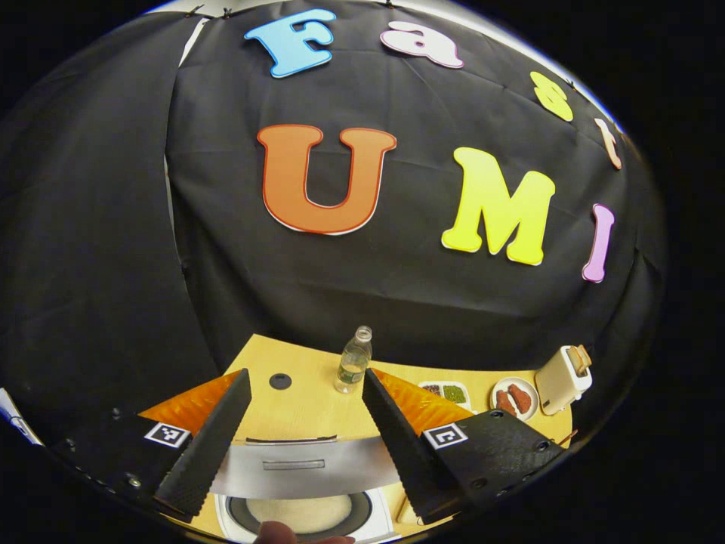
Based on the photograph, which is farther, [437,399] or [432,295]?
[432,295]

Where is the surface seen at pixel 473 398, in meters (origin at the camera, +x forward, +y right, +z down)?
(0.481, 0.296, 0.348)

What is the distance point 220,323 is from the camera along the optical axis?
25.34 inches

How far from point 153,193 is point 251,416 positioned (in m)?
0.624

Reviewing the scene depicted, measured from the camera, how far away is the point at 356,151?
1.506 feet

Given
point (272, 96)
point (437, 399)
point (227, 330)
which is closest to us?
point (437, 399)

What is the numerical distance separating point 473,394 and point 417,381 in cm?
16.3

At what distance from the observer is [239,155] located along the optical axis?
1.478 ft

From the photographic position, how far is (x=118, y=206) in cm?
30.4

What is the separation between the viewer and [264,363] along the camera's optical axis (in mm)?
487

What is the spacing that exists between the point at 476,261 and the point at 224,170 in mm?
659

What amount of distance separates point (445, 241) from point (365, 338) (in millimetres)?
312

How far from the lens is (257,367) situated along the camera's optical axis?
18.41 inches

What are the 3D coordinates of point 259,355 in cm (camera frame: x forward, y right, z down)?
(50.4, -23.9, 22.9)

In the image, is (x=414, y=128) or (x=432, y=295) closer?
(x=414, y=128)

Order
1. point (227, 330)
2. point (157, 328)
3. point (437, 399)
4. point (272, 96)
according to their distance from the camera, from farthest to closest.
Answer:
point (227, 330), point (157, 328), point (272, 96), point (437, 399)

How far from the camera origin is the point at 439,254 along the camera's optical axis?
54.5 cm

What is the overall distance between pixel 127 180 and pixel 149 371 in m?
0.602

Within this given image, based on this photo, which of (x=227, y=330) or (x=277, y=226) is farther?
(x=227, y=330)

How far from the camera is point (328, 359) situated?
547mm

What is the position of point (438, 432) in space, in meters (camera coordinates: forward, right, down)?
(0.069, 0.033, 0.068)

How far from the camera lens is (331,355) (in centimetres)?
55.9

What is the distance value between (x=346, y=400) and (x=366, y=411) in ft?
0.177
